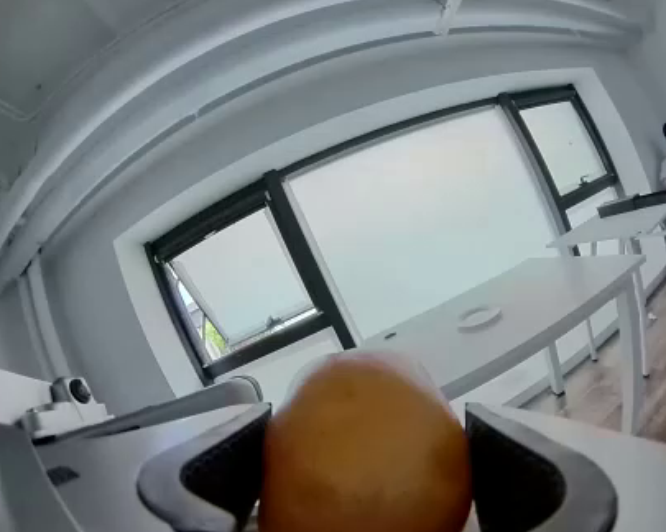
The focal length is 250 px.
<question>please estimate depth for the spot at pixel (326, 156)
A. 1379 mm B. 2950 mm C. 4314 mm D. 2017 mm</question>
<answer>A.</answer>
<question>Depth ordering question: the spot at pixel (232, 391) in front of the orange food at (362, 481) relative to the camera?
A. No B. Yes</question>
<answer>A.</answer>
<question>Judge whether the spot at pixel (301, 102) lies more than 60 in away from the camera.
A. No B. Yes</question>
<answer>A.</answer>
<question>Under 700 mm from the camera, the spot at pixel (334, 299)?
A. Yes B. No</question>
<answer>B.</answer>
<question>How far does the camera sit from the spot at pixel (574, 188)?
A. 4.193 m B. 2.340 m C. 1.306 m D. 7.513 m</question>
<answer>C.</answer>
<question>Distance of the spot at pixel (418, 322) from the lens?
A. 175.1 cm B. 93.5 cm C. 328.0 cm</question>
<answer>B.</answer>
